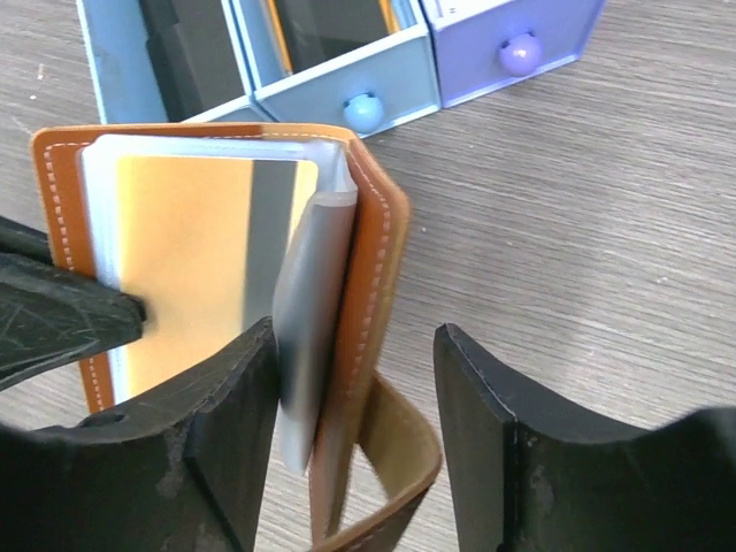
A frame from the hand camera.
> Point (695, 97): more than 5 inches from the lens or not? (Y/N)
Y
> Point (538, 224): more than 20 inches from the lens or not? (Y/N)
N
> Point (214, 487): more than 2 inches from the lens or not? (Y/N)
Y
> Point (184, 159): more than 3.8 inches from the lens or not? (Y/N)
Y
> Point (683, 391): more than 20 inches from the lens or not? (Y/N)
N
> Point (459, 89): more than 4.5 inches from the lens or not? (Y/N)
Y
